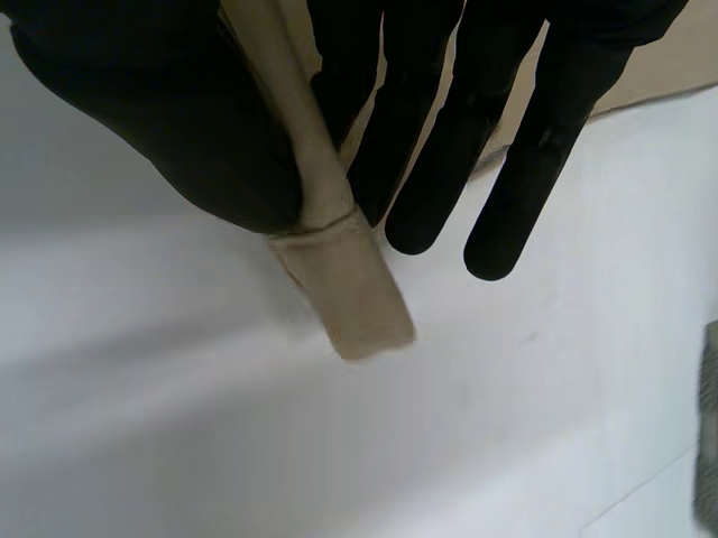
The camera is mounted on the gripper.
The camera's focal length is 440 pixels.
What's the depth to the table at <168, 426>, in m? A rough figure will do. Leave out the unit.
0.16
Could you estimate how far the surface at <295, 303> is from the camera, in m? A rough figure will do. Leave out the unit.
0.18
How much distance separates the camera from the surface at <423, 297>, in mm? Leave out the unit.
208
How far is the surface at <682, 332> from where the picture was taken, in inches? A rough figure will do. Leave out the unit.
12
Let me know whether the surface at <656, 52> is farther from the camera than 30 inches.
no
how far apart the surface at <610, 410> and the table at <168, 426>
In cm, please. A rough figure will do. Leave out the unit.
26
